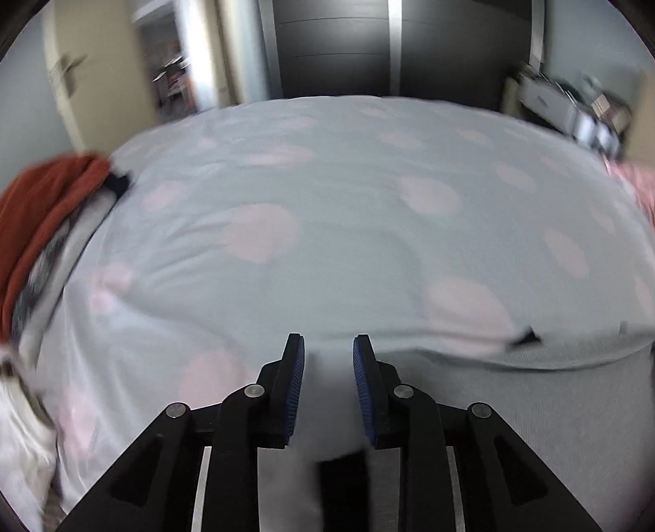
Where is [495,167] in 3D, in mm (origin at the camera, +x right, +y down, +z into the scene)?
(244, -147, 311)

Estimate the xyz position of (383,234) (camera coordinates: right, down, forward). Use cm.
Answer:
(4.8, -2.7, 22.3)

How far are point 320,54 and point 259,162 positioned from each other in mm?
1142

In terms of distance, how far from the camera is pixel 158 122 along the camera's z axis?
1375 millimetres

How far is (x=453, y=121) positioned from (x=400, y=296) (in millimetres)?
447

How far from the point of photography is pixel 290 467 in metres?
0.11

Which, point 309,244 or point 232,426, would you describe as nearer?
point 232,426

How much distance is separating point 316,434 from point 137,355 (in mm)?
146

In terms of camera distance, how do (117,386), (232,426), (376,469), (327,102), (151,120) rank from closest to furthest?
(232,426), (376,469), (117,386), (327,102), (151,120)

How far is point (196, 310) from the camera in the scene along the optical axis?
181mm

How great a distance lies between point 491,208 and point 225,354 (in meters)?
0.29

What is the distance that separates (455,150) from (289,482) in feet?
1.40

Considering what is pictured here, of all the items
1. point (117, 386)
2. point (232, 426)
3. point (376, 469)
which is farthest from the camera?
point (117, 386)

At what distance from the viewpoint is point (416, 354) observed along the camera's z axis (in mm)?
153

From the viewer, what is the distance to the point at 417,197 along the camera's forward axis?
257mm

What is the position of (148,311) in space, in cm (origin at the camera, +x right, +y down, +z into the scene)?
(-14.8, 3.7, 18.1)

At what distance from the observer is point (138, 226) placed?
259 millimetres

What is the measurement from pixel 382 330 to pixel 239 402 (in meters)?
0.12

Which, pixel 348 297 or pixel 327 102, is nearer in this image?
pixel 348 297

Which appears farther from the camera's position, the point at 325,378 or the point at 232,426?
the point at 325,378

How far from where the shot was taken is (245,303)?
0.604 ft

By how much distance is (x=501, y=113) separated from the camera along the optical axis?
97.6 cm

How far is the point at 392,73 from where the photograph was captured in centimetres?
102.6
